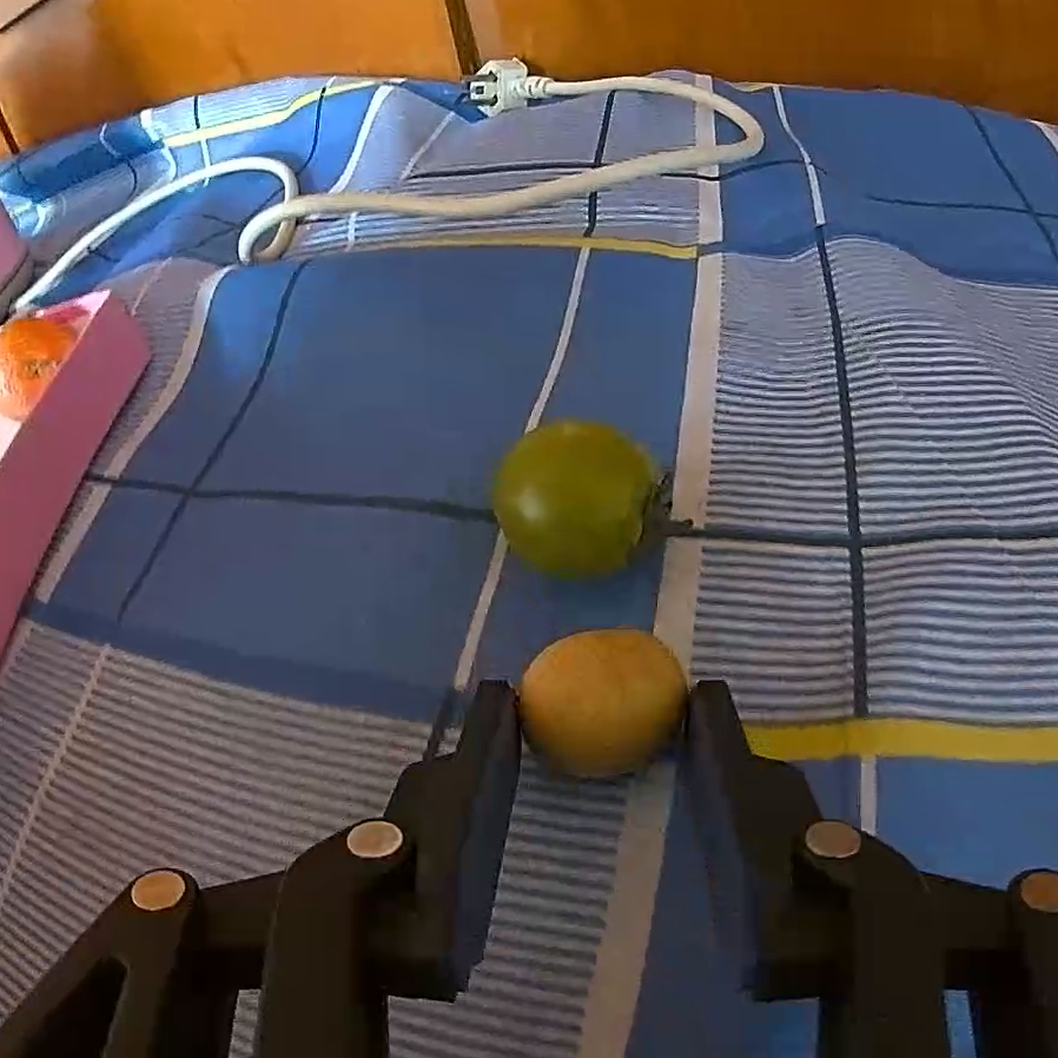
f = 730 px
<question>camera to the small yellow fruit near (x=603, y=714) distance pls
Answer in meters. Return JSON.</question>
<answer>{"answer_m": 0.111}</answer>
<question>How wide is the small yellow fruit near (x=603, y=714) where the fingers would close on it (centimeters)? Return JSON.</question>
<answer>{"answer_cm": 2.8}</answer>
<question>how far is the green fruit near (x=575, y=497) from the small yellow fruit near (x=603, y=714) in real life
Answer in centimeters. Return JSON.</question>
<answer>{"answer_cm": 4.5}</answer>
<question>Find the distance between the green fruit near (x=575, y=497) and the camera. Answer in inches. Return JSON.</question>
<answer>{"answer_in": 5.5}</answer>
